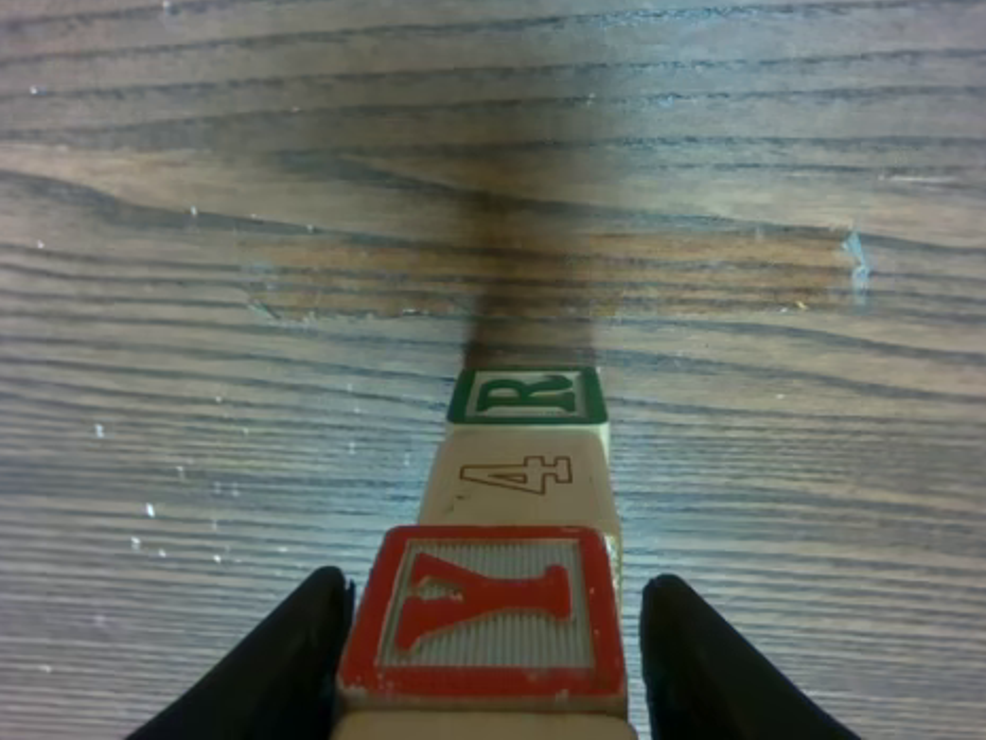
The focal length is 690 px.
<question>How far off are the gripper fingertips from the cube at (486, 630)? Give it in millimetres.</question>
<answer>21 millimetres</answer>
